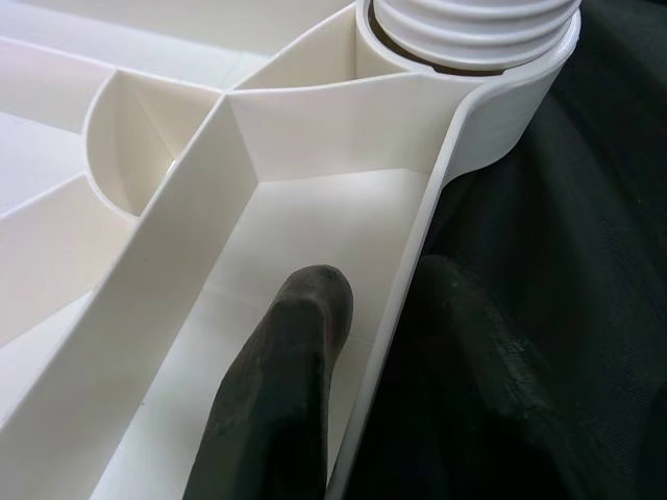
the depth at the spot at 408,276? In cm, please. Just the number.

8

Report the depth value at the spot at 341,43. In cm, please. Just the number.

15

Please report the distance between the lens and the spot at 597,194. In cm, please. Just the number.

14

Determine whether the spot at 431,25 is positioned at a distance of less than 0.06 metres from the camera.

no

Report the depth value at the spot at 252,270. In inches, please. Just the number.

5

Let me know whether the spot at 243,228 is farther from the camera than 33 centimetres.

no

